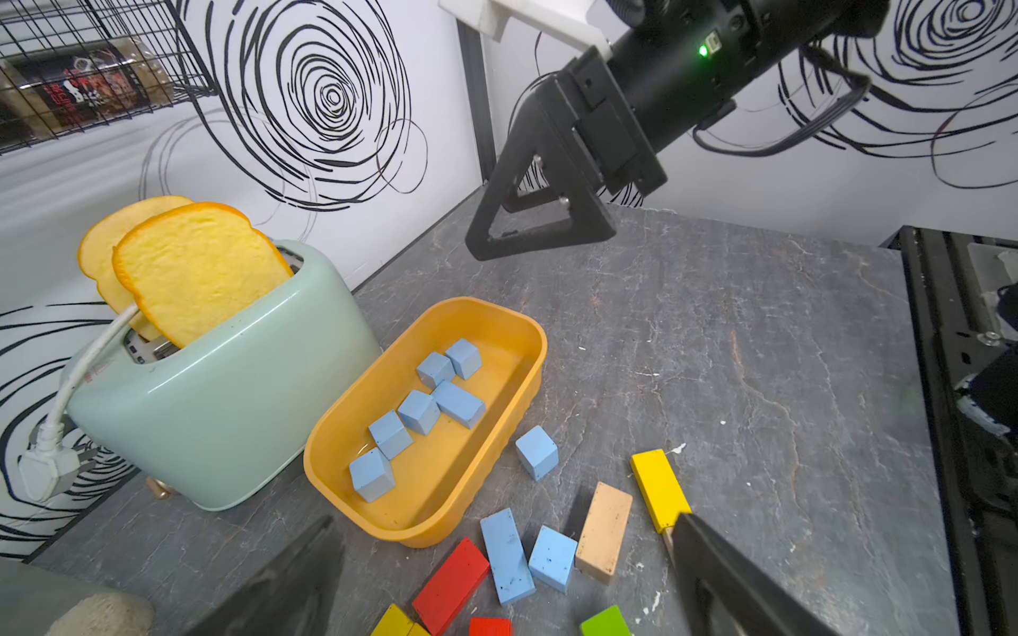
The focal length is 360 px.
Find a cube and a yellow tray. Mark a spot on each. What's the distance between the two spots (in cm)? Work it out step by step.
Cube: pixel (535, 447), depth ≈ 33.6 cm
Yellow tray: pixel (443, 467), depth ≈ 36.3 cm
Gap in the image plane ≈ 9.6 cm
Depth gap = 36.3 - 33.6 = 2.7 cm
Total distance = √(gap in the image plane² + depth gap²) = √(9.6² + 2.7²) = 10.0 cm
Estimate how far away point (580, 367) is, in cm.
43.0
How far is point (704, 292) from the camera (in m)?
0.484
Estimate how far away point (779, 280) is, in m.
0.482
